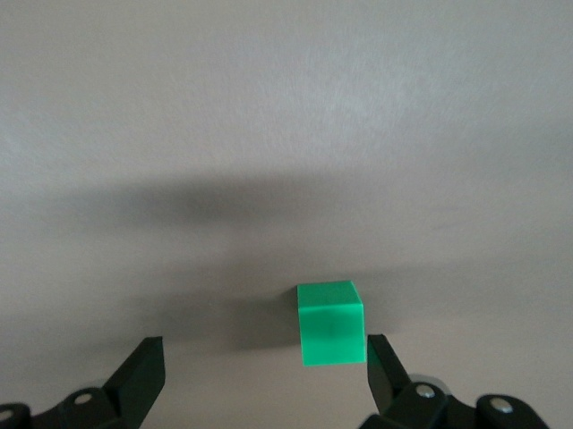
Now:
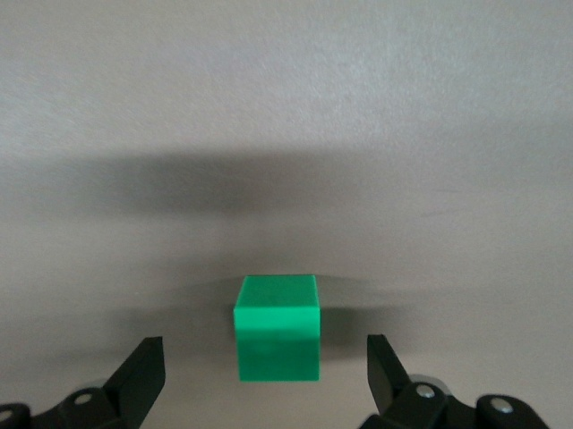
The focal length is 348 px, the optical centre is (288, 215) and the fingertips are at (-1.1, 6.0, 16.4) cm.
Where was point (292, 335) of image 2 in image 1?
[343, 326]
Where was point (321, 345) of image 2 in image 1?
[365, 332]
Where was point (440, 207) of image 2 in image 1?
[447, 220]
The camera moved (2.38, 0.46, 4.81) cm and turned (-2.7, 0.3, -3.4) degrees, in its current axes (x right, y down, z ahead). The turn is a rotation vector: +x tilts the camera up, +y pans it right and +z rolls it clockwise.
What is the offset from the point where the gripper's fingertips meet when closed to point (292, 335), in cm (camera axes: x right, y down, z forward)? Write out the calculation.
Match in image 1: (343, 326)
Lens distortion: small
With the camera's turn undone = (343, 326) rotated by (2.7, -0.3, 3.4) degrees = (334, 311)
Disparity in x = 334 - 292 = 42 px
Pixels from centre = 334 - 288 = 46 px
Depth = (focal length × move right - pixels from centre × move ahead) / disparity = (348 × 2.38 - 46 × 4.81) / 42 = (828.24 - 221.26) / 42 = 606.98 / 42 = 14.5 cm
Right of the camera = (x - centre x) × depth / focal length = (292 - 288) × 14.5 / 348 = 0.2 cm
Down from the camera = (y - centre y) × depth / focal length = (335 - 215) × 14.5 / 348 = 5.0 cm
From the fingertips = (right, down, depth) - fingertips = (0.2, 5.0, 14.5) - (-1.1, 6.0, 16.4) = (1.3, -1.0, -1.9) cm
Between the fingers? maybe
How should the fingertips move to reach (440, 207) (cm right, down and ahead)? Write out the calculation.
Match in image 1: (447, 220)
Lens distortion: small
With the camera's turn undone = (447, 220) rotated by (2.7, -0.3, 3.4) degrees = (445, 213)
Disparity in y = 213 - 207 = 6 px, too small to triangulate
Depth ≈ 15.9 cm
Right of the camera = (x - centre x) × depth / focal length = (440 - 288) × 15.9 / 348 = 6.9 cm
Down from the camera = (y - centre y) × depth / focal length = (207 - 215) × 15.9 / 348 = -0.4 cm
From the fingertips = (right, down, depth) - fingertips = (6.9, -0.4, 15.9) - (-1.1, 6.0, 16.4) = (8.0, -6.4, -0.5) cm
Between the fingers? no
